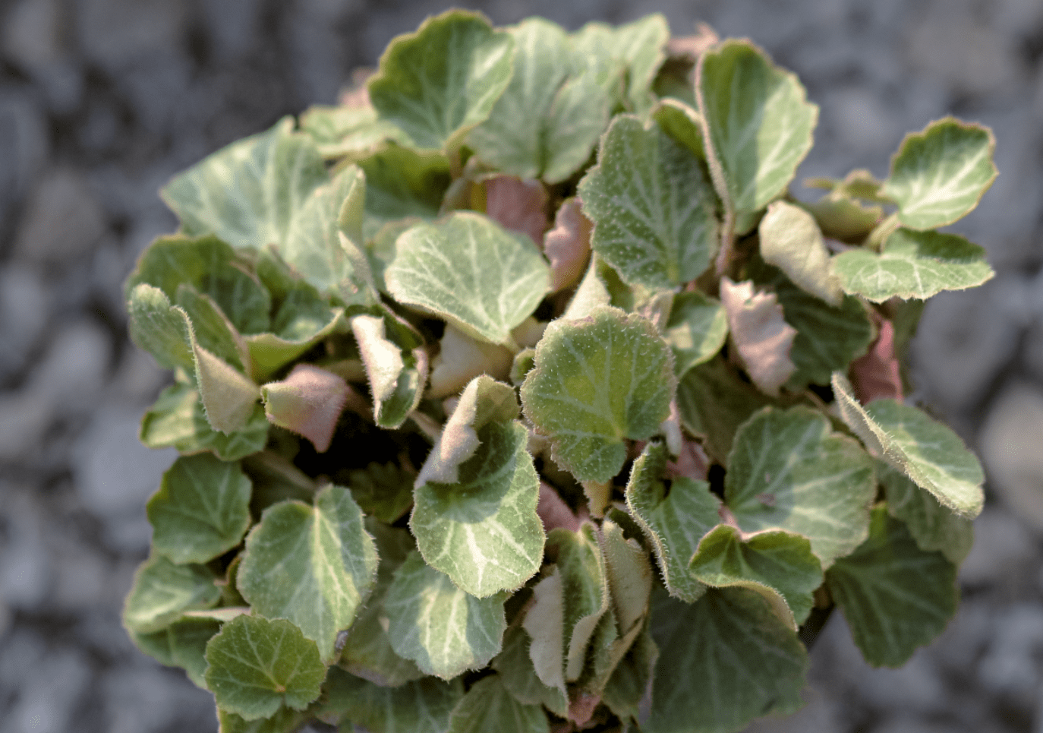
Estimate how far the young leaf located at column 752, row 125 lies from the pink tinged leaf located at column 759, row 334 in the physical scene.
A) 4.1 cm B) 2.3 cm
A) 4.1 cm

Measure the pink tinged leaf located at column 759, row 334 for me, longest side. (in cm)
2.1 cm

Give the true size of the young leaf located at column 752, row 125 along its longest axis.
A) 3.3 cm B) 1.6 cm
A) 3.3 cm

